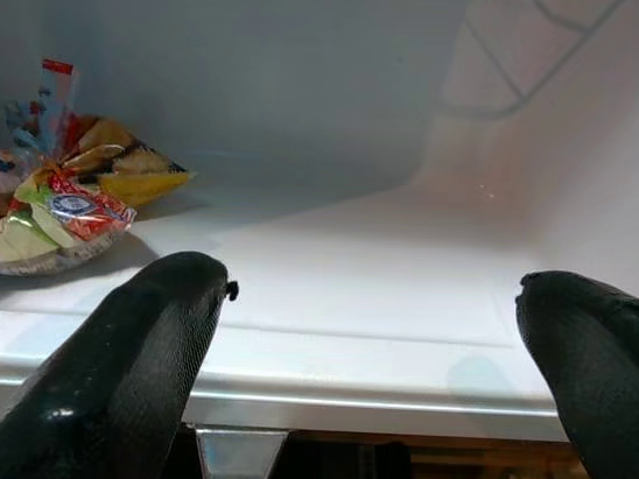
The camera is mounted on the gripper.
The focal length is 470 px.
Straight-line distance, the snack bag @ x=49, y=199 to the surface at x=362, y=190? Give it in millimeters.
About 195 mm.
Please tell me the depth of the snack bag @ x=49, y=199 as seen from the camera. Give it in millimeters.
About 222 mm.
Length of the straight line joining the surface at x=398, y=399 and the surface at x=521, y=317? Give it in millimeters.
About 109 mm.
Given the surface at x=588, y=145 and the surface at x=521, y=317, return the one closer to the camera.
The surface at x=521, y=317.
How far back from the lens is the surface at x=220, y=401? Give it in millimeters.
About 192 mm.
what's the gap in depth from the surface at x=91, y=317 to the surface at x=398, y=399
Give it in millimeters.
About 127 mm.
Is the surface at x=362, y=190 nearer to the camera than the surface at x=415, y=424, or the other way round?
The surface at x=415, y=424.
